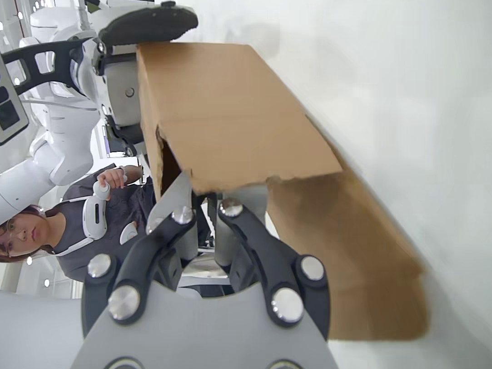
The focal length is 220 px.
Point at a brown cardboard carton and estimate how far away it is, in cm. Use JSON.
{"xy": [214, 107], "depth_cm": 11.0}
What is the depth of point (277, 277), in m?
0.062
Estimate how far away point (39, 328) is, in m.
0.316
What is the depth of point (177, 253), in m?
0.080
